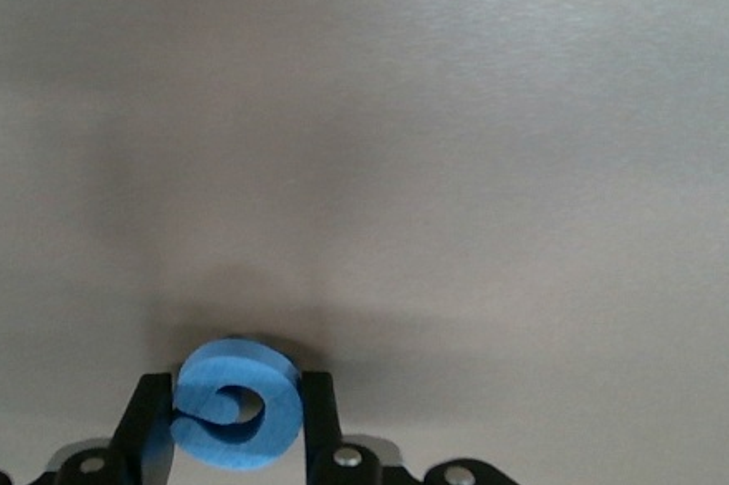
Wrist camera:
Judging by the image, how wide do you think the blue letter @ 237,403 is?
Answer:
approximately 3.1 cm
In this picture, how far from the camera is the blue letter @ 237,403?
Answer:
approximately 15.1 cm
